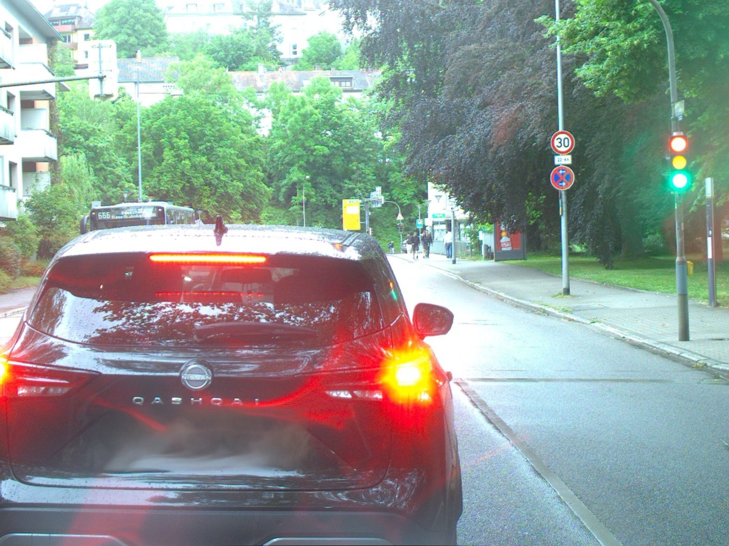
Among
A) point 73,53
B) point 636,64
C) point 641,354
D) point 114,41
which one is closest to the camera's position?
point 641,354

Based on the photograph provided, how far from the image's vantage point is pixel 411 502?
5177mm

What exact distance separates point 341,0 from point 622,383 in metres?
48.2

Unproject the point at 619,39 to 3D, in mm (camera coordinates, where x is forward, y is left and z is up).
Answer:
(31719, -5177, 4709)

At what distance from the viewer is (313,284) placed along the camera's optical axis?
531 cm

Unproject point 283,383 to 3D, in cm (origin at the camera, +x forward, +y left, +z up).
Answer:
(513, 27, -36)

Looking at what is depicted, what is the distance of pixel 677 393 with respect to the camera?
16.5m

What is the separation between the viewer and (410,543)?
5.19m

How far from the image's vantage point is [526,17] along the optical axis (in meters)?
54.6

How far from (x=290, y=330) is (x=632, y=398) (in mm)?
10825

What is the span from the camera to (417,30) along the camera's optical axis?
2614 inches

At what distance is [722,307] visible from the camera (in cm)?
3101

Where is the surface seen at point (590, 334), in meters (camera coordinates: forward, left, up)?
(25.92, -3.74, -1.01)

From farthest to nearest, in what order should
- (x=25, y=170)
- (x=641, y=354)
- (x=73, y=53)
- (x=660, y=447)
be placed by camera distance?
(x=73, y=53), (x=25, y=170), (x=641, y=354), (x=660, y=447)

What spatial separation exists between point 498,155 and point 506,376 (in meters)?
36.6

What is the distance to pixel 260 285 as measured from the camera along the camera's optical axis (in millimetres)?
5148

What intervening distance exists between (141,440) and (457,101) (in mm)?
53550

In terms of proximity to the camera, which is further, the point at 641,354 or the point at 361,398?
the point at 641,354

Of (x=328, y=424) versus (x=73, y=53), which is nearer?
(x=328, y=424)

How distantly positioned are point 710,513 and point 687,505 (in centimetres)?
19

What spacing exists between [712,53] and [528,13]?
76.7 ft

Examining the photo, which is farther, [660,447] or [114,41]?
[114,41]

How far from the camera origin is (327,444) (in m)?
5.14
